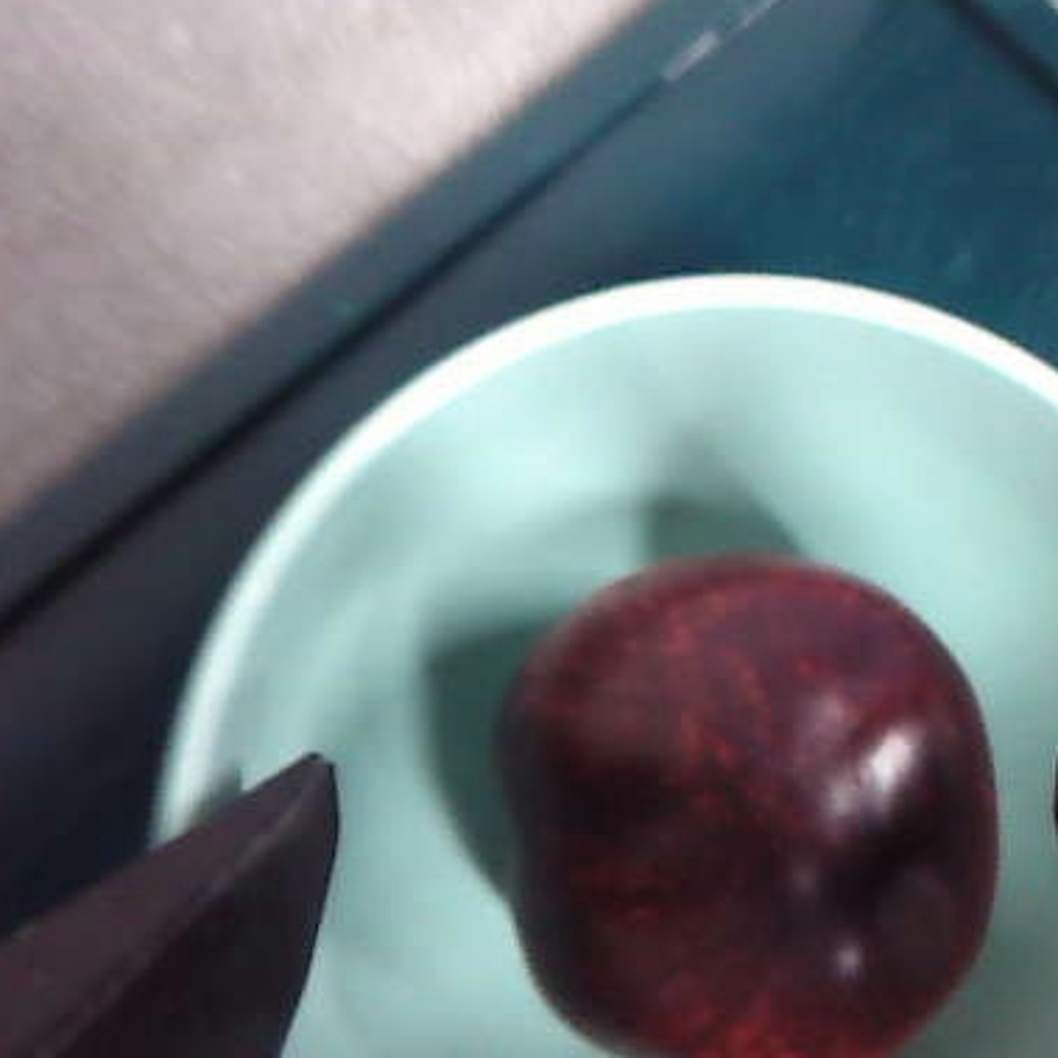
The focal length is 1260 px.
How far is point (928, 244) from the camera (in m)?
0.217
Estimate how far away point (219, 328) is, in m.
0.193
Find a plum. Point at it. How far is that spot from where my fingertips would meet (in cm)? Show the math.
Where the fingertips would meet: pixel (712, 783), depth ≈ 12.3 cm
Plum: pixel (755, 822), depth ≈ 12.0 cm
Ahead = object depth − fingertip depth = 12.0 − 12.3 = -0.3 cm
Right of the fingertips ≈ 0.4 cm
Down from the fingertips ≈ 0.3 cm
Total distance = √(ahead² + right² + down²) = √((-0.3)² + 0.4² + 0.3²) = 0.6 cm
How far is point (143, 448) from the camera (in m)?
0.182
